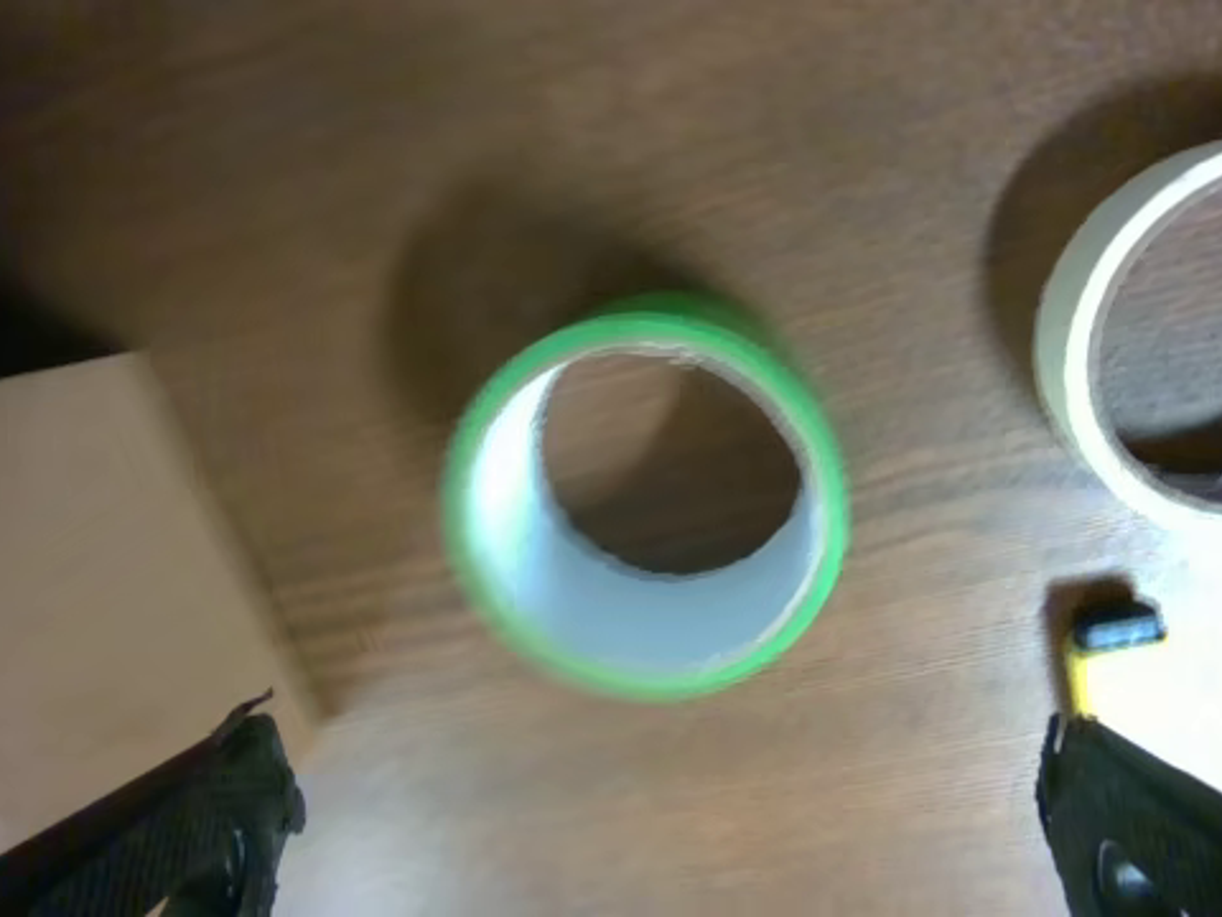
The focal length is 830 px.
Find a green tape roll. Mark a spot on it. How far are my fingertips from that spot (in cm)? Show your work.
Where the fingertips would meet: pixel (670, 759), depth ≈ 9.5 cm
Green tape roll: pixel (647, 635), depth ≈ 21.4 cm
Forward = object depth − fingertip depth = 21.4 − 9.5 = 11.9 cm
Right of the fingertips ≈ -0.6 cm
Down from the fingertips ≈ 1.2 cm
Straight-line distance = √(forward² + right² + down²) = √(11.9² + (-0.6)² + 1.2²) = 12.0 cm
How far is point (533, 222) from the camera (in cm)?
21.7
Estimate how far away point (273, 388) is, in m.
0.240
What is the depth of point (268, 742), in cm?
9.0
